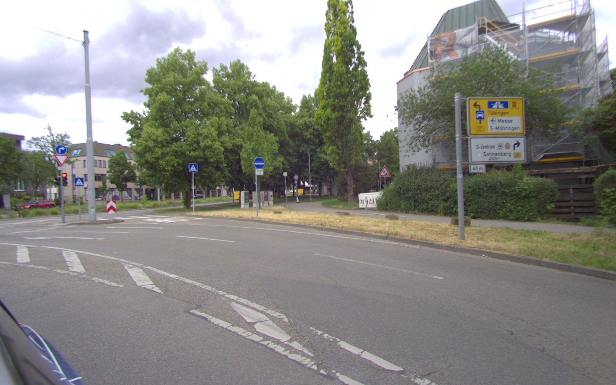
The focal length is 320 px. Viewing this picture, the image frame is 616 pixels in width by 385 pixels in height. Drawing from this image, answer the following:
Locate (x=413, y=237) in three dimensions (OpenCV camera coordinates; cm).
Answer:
(312, 126, 904)

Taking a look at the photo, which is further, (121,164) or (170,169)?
(121,164)

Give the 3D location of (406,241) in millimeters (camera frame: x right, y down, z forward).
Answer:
(2894, 1373, 8968)

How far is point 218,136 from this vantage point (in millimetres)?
31922

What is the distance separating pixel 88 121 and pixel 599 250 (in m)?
24.1

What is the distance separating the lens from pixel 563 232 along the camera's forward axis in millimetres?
9147

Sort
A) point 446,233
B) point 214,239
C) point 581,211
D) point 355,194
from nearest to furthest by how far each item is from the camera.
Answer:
point 446,233, point 214,239, point 581,211, point 355,194

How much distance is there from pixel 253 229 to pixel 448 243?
720 cm

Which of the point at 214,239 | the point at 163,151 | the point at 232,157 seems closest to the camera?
the point at 214,239

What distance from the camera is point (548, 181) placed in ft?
43.7

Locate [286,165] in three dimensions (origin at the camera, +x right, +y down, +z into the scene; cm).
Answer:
(-208, -312, 4000)

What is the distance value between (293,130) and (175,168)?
2466cm

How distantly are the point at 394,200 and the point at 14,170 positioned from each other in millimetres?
59378

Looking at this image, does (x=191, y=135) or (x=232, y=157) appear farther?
(x=232, y=157)

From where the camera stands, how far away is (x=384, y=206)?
64.8ft

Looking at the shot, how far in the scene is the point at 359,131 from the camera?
82.4 feet

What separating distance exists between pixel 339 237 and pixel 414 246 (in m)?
2.55

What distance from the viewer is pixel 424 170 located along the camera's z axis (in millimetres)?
17604

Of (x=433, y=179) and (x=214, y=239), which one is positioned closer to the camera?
(x=214, y=239)

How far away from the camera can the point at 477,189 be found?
14.8m

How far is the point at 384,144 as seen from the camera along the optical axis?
6536 cm

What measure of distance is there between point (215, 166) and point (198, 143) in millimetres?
2422

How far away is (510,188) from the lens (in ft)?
44.5
